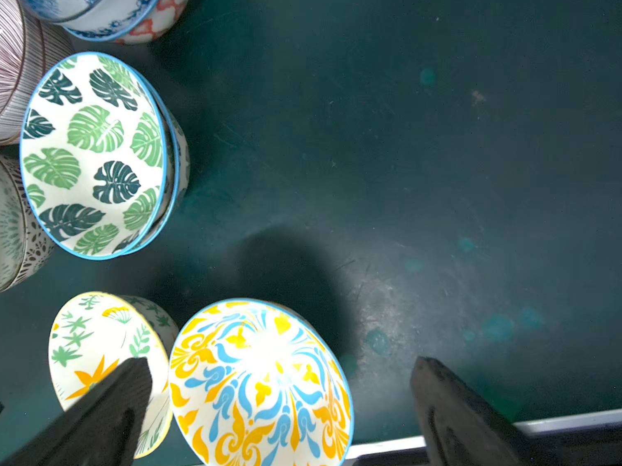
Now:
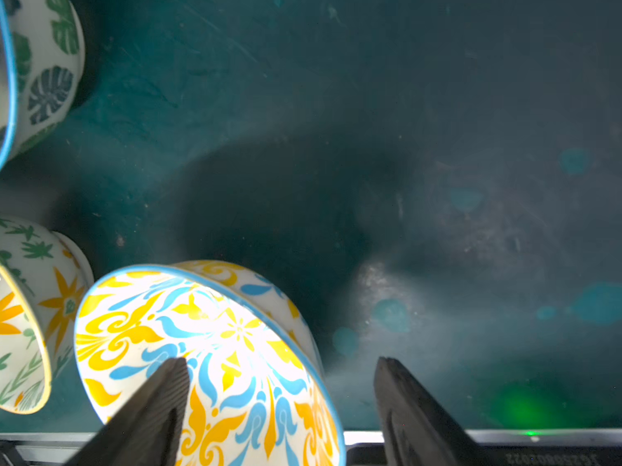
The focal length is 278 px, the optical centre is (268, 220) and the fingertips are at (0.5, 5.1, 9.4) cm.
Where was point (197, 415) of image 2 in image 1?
[238, 423]
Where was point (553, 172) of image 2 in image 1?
[456, 250]
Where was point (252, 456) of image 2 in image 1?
[282, 451]
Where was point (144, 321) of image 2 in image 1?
[209, 345]
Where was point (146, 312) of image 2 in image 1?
[212, 338]
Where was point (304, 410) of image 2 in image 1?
[321, 412]
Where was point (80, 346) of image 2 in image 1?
[175, 357]
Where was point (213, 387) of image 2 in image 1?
[249, 403]
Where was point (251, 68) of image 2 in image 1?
[287, 187]
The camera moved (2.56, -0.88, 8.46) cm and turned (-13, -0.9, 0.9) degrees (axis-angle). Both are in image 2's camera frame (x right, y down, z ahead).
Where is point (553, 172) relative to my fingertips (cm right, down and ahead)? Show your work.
Match in image 1: (456, 250)
Lens distortion: small
With the camera's turn undone = (456, 250) rotated by (13, 0.9, -0.9) degrees = (463, 184)
Disparity in x = 463 − 553 = -90 px
Pixels from centre = 463 − 268 = 195 px
Depth = (focal length × move right − pixels from centre × move ahead) / disparity = (278 × 2.56 − 195 × 8.46) / (-90) = (711.68 − 1649.7) / (-90) = -938.02 / (-90) = 10.4 cm
Right of the camera = (x − centre x) × depth / focal length = (553 − 268) × 10.4 / 278 = 10.7 cm
Down from the camera = (y − centre y) × depth / focal length = (172 − 220) × 10.4 / 278 = -1.8 cm
From the fingertips = (right, down, depth) − fingertips = (10.7, -1.8, 10.4) − (0.5, 5.1, 9.4) = (10.2, -6.9, 1.0) cm
Is that point where the fingertips would close? no
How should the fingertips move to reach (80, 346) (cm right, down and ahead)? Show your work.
Match in image 1: (175, 357)
Lens distortion: small
With the camera's turn undone = (175, 357) rotated by (13, 0.9, -0.9) degrees = (188, 286)
Disparity in x = 188 − 80 = 108 px
Pixels from centre = 188 − 268 = -80 px
Depth = (focal length × move right − pixels from centre × move ahead) / disparity = (278 × 2.56 − (-80) × 8.46) / 108 = (711.68 − (-676.8)) / 108 = 1388.48 / 108 = 12.9 cm
Right of the camera ≈ -8.8 cm
Down from the camera ≈ 5.5 cm
From the fingertips = (right, down, depth) − fingertips = (-8.8, 5.5, 12.9) − (0.5, 5.1, 9.4) = (-9.3, 0.4, 3.5) cm
Is that point where the fingertips would close? no
